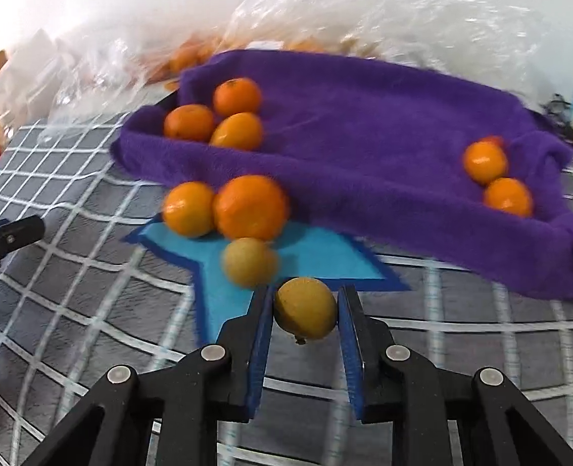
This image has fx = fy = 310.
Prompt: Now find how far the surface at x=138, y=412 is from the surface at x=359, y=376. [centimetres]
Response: About 5.7 cm.

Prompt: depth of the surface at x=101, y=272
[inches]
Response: It's about 6.6 in away.

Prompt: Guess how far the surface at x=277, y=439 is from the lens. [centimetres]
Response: Depth: 10.8 cm.

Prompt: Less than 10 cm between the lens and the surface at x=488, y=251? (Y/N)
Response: N

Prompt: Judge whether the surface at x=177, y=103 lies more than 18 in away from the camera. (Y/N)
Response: N

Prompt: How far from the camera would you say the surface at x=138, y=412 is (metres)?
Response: I'd estimate 0.062 m.

